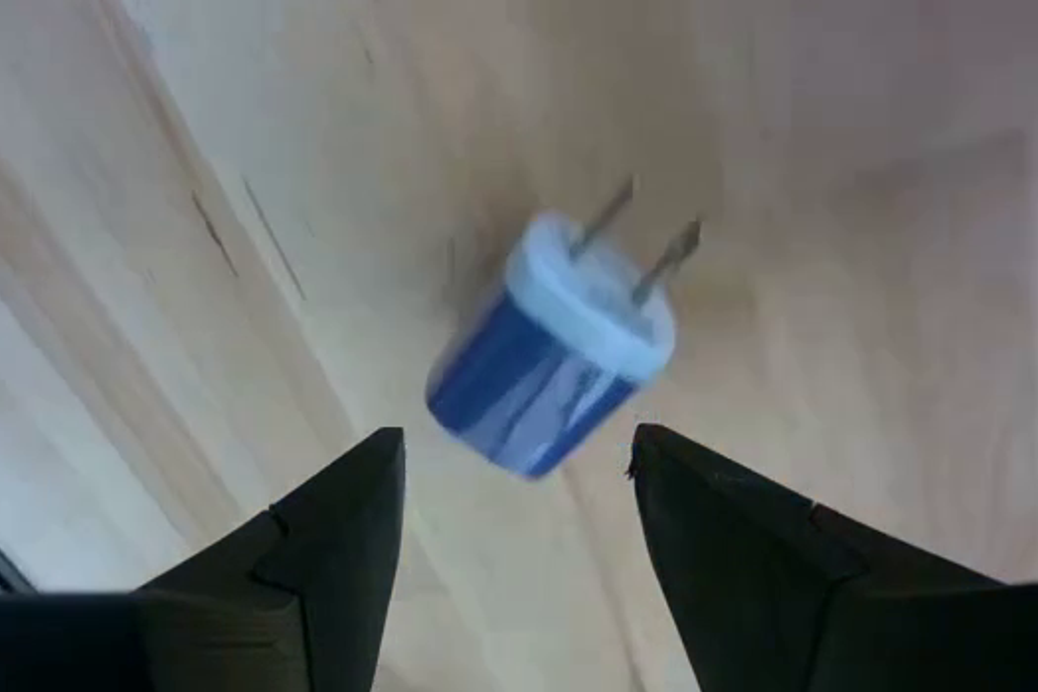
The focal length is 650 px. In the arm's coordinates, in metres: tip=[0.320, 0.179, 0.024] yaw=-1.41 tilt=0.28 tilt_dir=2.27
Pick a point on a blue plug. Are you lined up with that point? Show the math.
Blue plug: at (552, 350)
Where the gripper would land: (537, 460)
Error right in the picture ≈ 0.002 m
Error up in the picture ≈ 0.022 m
Picture right, in the arm's axes = (cos(yaw), sin(yaw)) = (cos(-1.41), sin(-1.41)) = (0.160, -0.987)
Picture up, in the arm's axes = (-sin(yaw), cos(yaw)) = (0.987, 0.160)
Move = error right * picture right + error up * picture up = 0.002 * (0.160, -0.987) + 0.022 * (0.987, 0.160) = (0.022, 0.002) m
Target = tip + move = (0.320, 0.179) + (0.022, 0.002) = (0.342, 0.181) m
Length of the move = sqrt(0.022^2 + 0.002^2) = 0.022 m
Lined up (within 0.02 m)? 0.022 >= 0.02, so no
